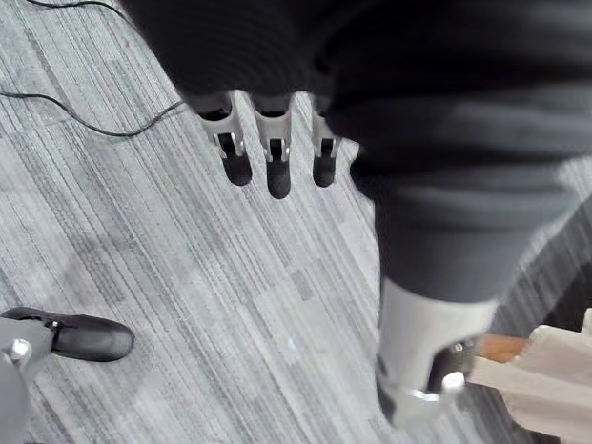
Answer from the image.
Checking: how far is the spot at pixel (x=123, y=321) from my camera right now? ~54.9 cm
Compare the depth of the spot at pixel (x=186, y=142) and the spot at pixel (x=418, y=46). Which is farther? the spot at pixel (x=186, y=142)
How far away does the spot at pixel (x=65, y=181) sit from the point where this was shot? ~54.8 cm
